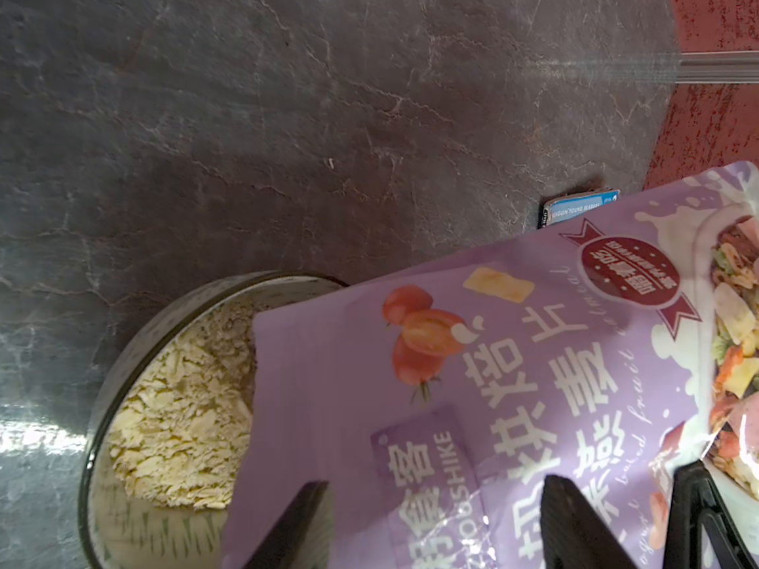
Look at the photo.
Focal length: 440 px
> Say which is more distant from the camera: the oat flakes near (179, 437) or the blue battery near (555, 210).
The blue battery
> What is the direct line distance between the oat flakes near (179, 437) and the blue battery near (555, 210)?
36.8cm
